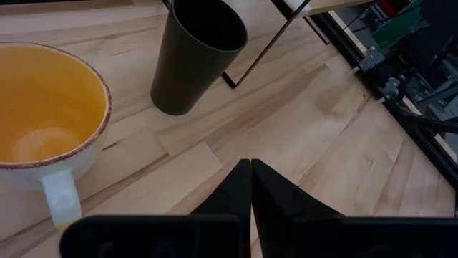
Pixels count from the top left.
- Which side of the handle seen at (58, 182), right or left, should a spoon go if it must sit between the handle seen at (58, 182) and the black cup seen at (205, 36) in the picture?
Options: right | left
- right
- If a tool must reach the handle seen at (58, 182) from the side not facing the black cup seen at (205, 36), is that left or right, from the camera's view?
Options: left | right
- left
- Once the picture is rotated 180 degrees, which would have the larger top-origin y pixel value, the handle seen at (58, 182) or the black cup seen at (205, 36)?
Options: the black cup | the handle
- the black cup
